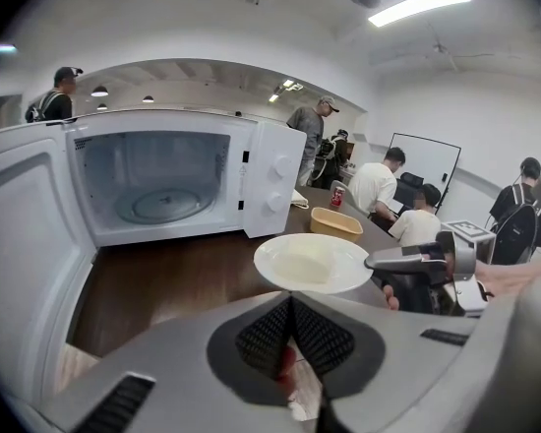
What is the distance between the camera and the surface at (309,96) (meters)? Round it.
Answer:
3.26 meters
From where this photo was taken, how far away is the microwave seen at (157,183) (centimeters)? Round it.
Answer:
38 centimeters
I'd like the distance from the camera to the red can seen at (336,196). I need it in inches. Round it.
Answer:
25 inches
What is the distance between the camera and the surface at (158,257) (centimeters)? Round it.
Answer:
25 centimeters
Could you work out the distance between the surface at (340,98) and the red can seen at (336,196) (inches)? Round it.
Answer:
97 inches
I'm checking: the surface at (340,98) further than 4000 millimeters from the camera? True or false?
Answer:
False
